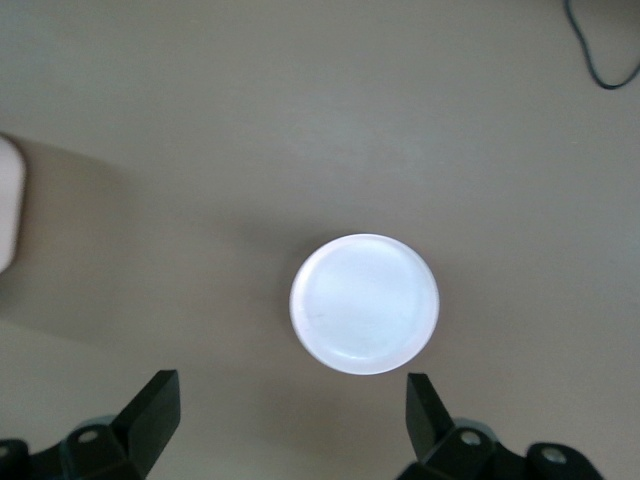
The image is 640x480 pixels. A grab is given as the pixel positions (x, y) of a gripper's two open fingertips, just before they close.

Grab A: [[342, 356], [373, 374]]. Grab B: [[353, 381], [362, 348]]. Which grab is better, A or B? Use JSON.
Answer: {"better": "B", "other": "finger_hits_object"}

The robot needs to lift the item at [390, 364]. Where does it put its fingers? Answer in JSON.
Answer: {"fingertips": [[350, 380], [361, 349]]}

